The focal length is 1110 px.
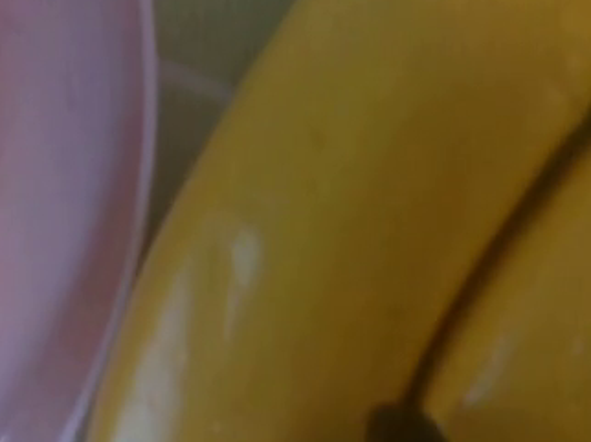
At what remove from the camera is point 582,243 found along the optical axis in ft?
0.413

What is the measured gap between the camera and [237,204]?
0.425ft

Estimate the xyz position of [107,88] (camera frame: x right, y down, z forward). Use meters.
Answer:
(-0.030, -0.021, 0.179)

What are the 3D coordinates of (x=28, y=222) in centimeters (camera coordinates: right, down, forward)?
(-4.4, 0.0, 18.3)

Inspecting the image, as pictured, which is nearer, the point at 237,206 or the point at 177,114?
the point at 237,206

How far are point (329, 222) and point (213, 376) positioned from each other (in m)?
0.023

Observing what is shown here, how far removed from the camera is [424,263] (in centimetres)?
13.1

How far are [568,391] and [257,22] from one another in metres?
0.079

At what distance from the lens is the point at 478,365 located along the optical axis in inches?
5.01

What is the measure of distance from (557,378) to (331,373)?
0.025m

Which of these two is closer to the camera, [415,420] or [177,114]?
[415,420]

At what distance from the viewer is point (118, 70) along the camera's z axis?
178 millimetres

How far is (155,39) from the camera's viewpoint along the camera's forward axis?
0.178 meters

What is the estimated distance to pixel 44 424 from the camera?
184 millimetres

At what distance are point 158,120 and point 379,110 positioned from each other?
0.060 meters

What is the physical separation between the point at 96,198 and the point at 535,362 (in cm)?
8.2

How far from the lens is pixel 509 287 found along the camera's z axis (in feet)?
0.419

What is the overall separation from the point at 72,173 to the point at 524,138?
3.16 inches

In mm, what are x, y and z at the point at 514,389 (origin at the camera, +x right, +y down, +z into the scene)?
(25, 19, 127)

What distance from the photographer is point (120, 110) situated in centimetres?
17.8
